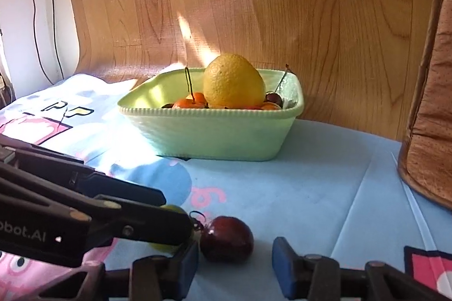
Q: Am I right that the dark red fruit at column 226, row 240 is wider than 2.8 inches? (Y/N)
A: N.
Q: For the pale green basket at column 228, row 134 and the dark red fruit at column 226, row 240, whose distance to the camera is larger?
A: The pale green basket.
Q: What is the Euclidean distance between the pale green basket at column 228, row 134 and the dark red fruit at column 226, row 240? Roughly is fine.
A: Approx. 11 centimeters.
